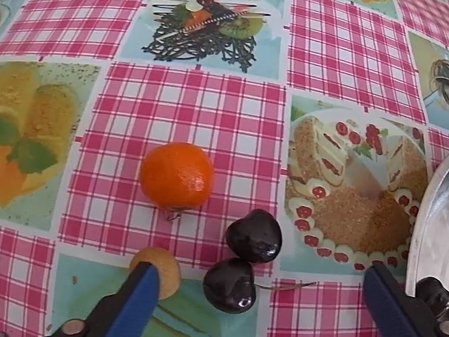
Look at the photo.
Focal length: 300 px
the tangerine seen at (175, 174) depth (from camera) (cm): 13
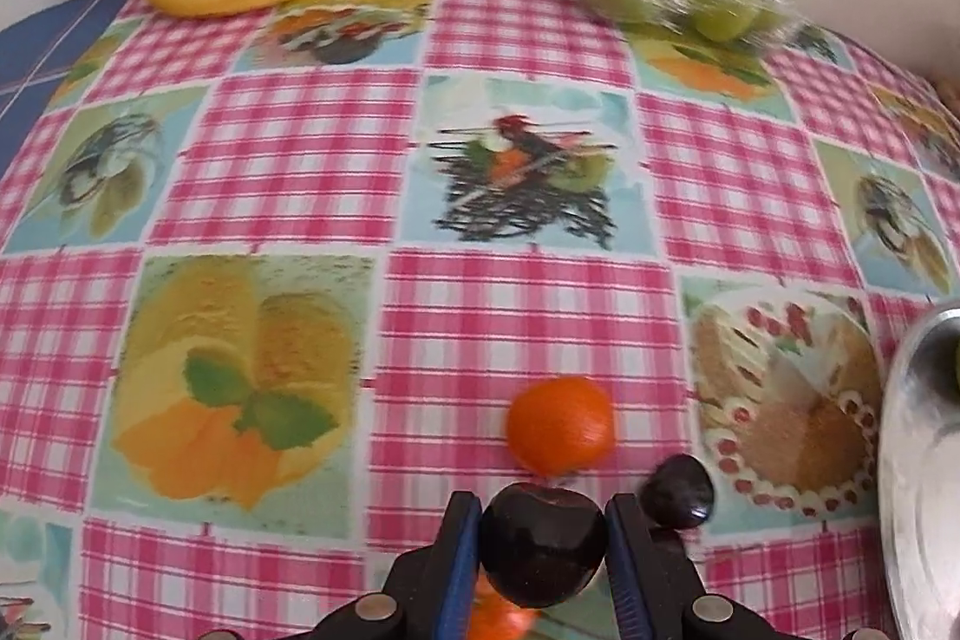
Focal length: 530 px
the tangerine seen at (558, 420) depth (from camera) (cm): 16
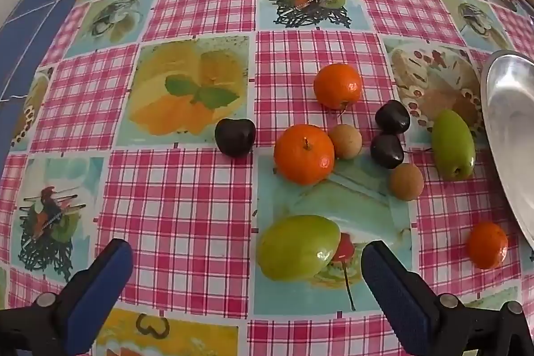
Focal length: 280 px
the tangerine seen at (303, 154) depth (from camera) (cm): 16
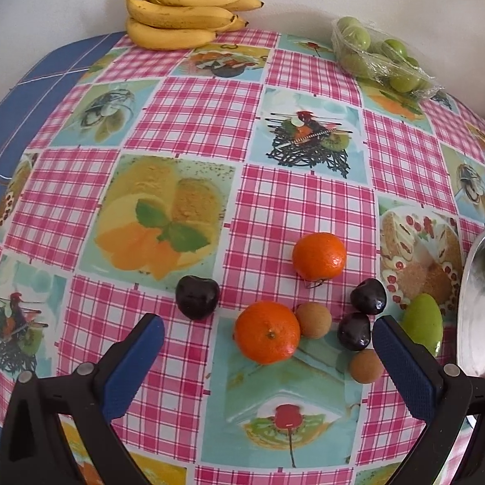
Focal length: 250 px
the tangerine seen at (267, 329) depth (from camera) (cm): 13
